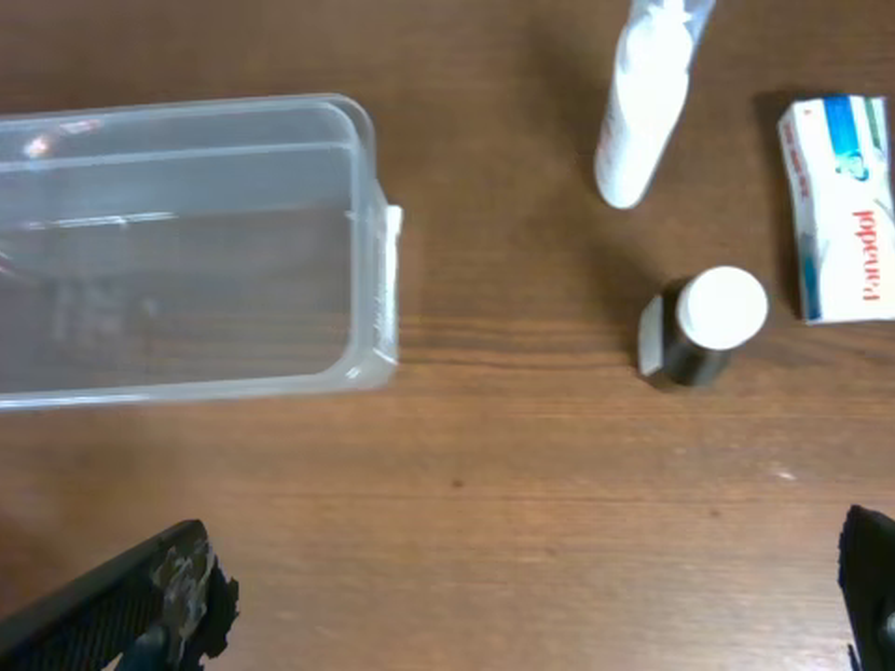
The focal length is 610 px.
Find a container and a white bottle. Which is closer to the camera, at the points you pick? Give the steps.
Container: at (153, 243), depth ≈ 36.9 cm
White bottle: at (653, 54), depth ≈ 24.5 cm
Compare the depths: 24.5 < 36.9
Closer: white bottle
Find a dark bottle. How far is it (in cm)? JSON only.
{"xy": [703, 315], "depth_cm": 23.3}
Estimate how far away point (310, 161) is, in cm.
31.4
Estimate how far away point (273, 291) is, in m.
0.359
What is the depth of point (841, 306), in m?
0.312
